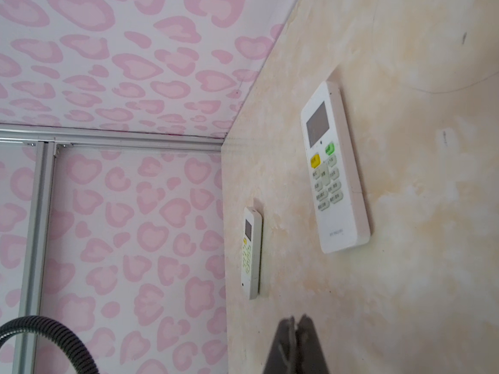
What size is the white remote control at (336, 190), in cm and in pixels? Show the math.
Actual span: about 13.0 cm
Opposite edges: (317, 87), (347, 247)
Span in pixels = sqrt((347 - 317)^2 + (247 - 87)^2) = 163 px
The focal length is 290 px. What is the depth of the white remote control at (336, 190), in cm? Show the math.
Depth = focal length * actual span / span in pixels = 290 * 13.0 / 163 = 23.1 cm
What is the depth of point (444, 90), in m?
0.159
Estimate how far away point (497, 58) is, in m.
0.134
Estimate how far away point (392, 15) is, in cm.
19.6
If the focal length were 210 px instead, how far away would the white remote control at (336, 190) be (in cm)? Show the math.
Depth = focal length * actual span / span in pixels = 210 * 13.0 / 163 = 16.7 cm
